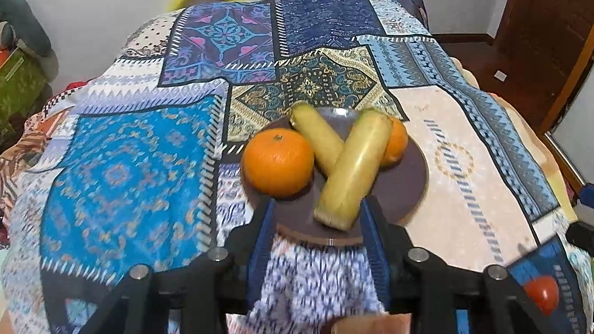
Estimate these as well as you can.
Where along the depth axis is the dark round plate, counting from the camera in centimeters? Roughly is fine. Leave out the unit.
=> 27
i need the depth for the orange located at (x=278, y=157)
Report lengths in centimeters. Roughly is fine. Leave out the unit.
=> 23
Would the orange located at (x=278, y=157) go between two walls 9 cm apart? Yes or no?
=> Yes.
